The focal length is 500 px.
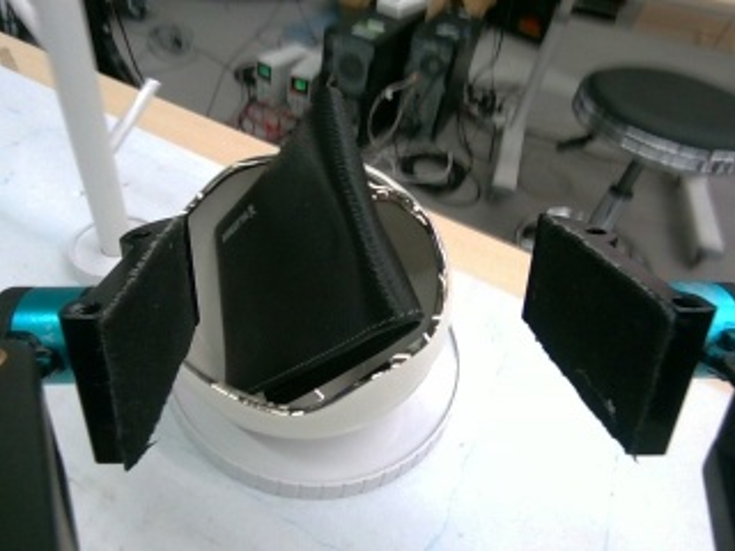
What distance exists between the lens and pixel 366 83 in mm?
1487

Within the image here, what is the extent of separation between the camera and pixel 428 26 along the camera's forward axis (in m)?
1.565

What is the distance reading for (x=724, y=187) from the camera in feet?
6.040

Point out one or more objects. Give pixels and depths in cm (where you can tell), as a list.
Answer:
- bowl [416, 334]
- wallet [304, 262]: 19.9 cm

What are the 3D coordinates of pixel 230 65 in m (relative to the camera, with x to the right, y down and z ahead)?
(-0.557, -0.857, 1.985)

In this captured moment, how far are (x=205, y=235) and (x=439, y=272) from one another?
12.0cm

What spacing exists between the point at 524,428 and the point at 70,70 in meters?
0.296

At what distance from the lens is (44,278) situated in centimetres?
29.4

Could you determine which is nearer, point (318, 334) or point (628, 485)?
point (318, 334)

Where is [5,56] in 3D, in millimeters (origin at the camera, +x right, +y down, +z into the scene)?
(-400, -244, 514)

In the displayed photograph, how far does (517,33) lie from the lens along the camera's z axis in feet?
8.304

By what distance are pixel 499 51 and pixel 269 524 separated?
2297mm

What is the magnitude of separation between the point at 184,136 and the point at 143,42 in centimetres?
194.8

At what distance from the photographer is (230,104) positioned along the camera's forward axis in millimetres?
1772

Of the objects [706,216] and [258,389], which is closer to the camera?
[258,389]

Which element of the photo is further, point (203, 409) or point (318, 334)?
point (203, 409)

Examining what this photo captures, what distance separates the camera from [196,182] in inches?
15.02

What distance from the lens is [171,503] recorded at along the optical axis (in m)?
0.218
